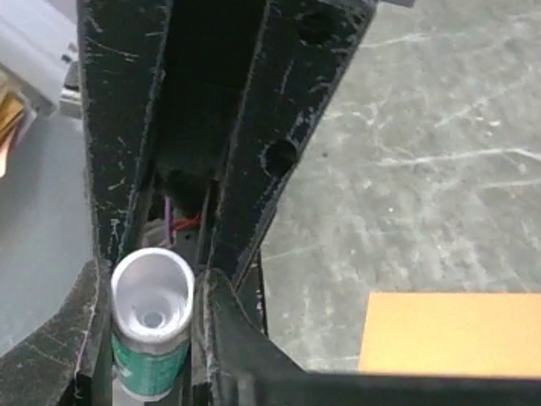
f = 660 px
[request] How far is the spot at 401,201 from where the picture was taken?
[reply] 53.7 cm.
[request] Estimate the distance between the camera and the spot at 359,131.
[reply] 59.3 cm.
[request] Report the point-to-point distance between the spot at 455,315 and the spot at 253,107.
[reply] 35.9 cm.
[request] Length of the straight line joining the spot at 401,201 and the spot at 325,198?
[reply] 6.8 cm.
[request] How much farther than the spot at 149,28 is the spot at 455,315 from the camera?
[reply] 33.2 cm.
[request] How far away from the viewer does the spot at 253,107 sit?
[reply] 14.9 cm.
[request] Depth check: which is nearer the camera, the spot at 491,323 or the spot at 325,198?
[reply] The spot at 491,323.
